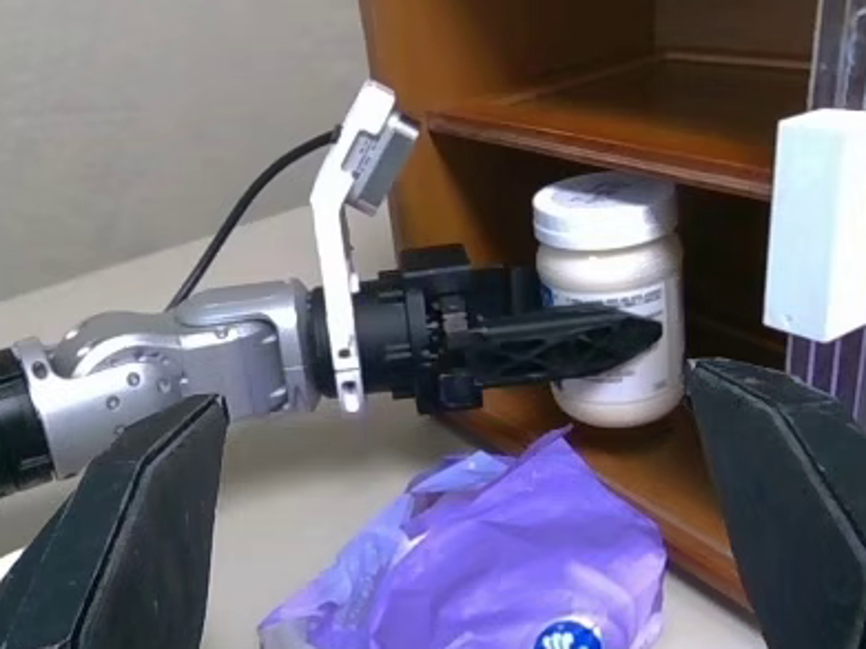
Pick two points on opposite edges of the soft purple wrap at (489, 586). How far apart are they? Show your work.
Physical size ≈ 13.8 cm
Edge pixels: (261, 639), (663, 547)
Size in pixels = √((663 - 261)² + (639 - 547)²) = 412 px
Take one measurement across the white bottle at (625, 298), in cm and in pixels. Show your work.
Physical size ≈ 5.0 cm
Edge pixels: (555, 303), (681, 295)
Size in pixels = √((681 - 555)² + (303 - 295)²) = 126 px
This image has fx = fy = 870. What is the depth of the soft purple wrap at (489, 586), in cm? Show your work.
Depth = focal length × physical size / size in pixels = 870 × 13.8 / 412 = 29.1 cm
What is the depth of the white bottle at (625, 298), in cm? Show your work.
Depth = focal length × physical size / size in pixels = 870 × 5.0 / 126 = 34.5 cm
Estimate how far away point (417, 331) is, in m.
0.335
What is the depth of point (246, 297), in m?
0.338
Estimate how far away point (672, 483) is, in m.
0.343
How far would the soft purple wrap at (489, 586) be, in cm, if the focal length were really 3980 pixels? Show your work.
Depth = focal length × physical size / size in pixels = 3980 × 13.8 / 412 = 133.3 cm
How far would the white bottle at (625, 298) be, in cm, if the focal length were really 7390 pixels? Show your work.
Depth = focal length × physical size / size in pixels = 7390 × 5.0 / 126 = 293.3 cm
